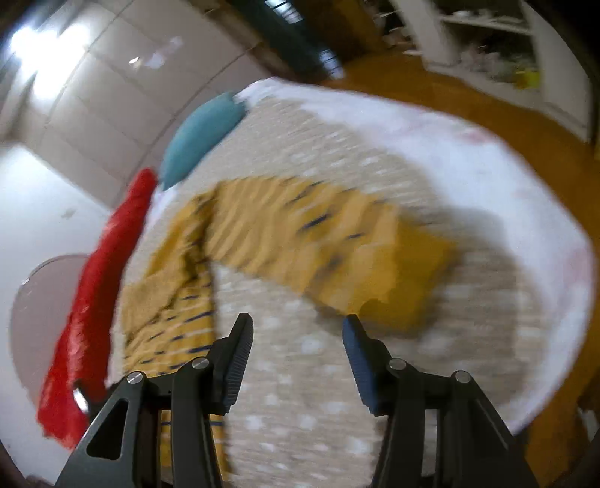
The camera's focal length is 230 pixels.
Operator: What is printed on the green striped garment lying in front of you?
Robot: The striped garment is yellow rather than green, and it has dark stripes on it.
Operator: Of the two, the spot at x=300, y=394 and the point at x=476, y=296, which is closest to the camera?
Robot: the point at x=476, y=296
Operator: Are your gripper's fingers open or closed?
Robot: Your gripper's fingers are open, with a gap between them.
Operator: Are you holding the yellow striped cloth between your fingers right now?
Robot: No, nothing is gripped.
